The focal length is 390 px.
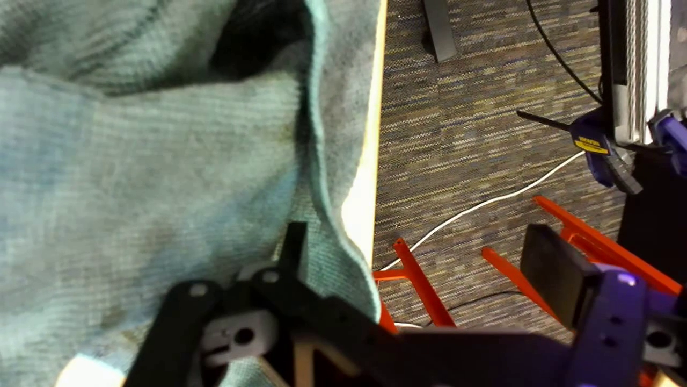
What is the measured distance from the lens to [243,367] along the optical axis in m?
0.192

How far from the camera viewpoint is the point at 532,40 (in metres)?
1.284

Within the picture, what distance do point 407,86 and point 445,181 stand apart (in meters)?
0.378

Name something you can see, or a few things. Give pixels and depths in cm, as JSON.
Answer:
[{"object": "cloth", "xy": [161, 178], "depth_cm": 9.0}]

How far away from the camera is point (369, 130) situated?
6.37 inches

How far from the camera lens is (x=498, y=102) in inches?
52.77

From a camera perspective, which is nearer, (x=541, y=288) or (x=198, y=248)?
(x=198, y=248)

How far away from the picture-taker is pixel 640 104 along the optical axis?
43.9 cm

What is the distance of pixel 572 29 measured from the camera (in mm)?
1300

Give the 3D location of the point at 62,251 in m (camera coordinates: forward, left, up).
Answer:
(0.088, 0.063, -0.013)

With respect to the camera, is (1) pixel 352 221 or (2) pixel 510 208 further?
(2) pixel 510 208

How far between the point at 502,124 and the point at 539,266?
1.348 meters

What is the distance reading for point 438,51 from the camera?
1.143 m

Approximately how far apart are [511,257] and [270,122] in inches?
67.20

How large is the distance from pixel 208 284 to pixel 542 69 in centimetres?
148.6

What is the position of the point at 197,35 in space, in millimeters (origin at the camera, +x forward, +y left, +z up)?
(95, 35, 38)

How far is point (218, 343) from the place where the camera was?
107 mm

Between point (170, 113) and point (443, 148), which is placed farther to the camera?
point (443, 148)
